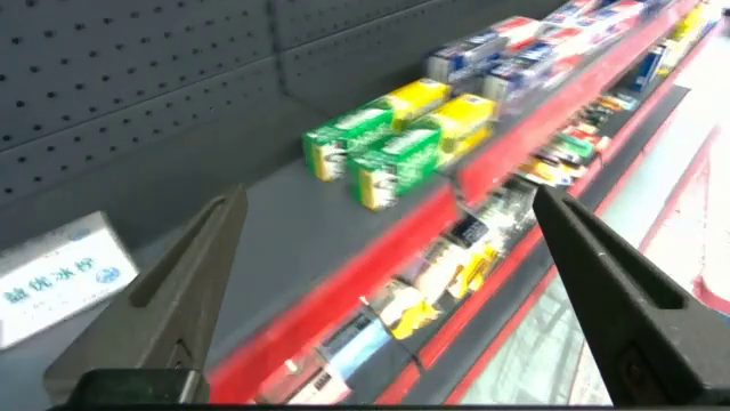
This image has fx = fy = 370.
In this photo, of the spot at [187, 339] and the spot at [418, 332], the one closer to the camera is the spot at [187, 339].
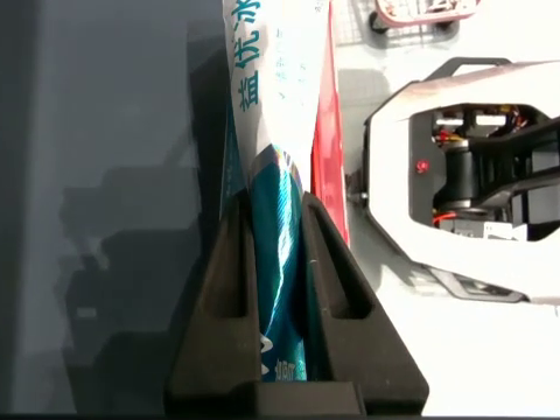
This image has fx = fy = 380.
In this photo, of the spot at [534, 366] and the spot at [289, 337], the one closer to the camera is the spot at [289, 337].
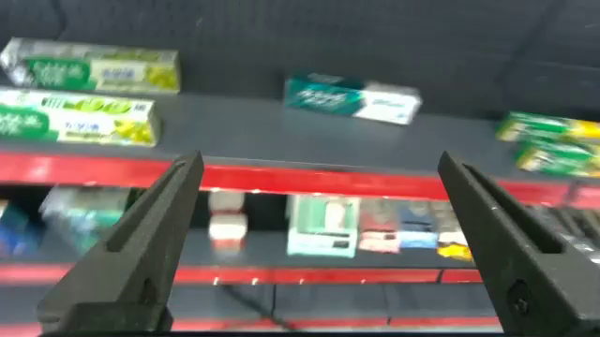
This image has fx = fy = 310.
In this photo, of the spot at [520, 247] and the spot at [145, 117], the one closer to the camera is the spot at [520, 247].
